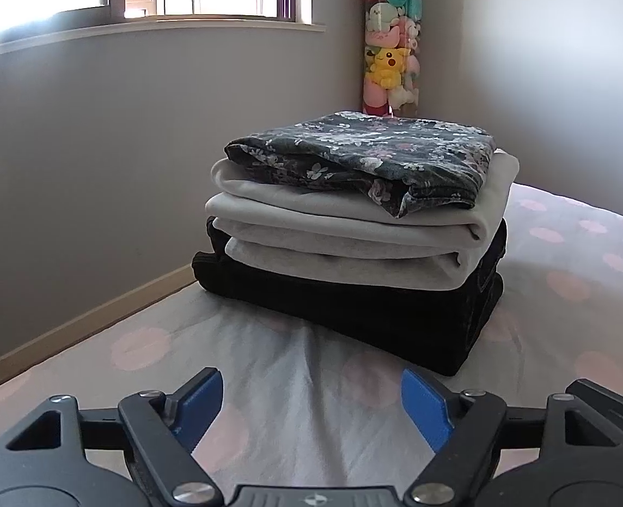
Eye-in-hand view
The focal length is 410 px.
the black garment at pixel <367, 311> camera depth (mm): 377
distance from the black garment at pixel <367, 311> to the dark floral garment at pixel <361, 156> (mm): 144
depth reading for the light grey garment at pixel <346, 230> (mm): 324
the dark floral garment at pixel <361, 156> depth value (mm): 338
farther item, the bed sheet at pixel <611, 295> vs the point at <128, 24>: point at <128, 24>
